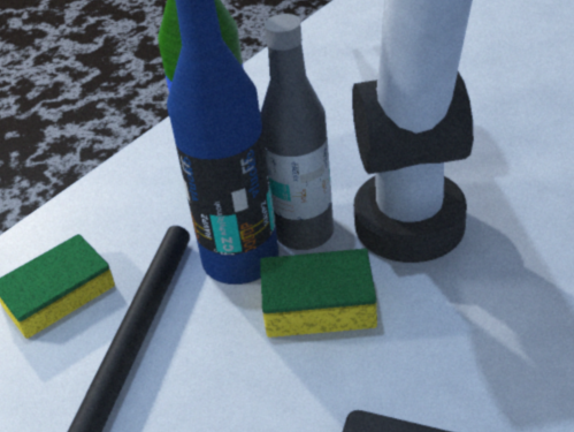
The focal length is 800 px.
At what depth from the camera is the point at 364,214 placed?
759 millimetres

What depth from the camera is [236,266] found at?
0.74 meters

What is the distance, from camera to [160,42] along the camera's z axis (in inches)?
28.78

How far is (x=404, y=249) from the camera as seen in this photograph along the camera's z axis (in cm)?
74.1

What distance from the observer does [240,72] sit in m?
0.64

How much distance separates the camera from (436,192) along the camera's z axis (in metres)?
0.74

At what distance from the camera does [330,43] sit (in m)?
1.07

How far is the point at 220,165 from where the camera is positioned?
65.9 cm

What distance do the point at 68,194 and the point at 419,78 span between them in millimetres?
442

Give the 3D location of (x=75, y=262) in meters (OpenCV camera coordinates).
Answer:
(-0.200, 0.043, 0.754)

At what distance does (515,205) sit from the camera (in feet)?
2.63

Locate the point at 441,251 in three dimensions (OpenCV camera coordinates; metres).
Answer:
(0.142, 0.032, 0.749)

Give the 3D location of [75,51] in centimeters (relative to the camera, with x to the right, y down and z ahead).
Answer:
(-71.6, -55.6, 266.0)

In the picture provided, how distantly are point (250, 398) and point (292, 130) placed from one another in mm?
225
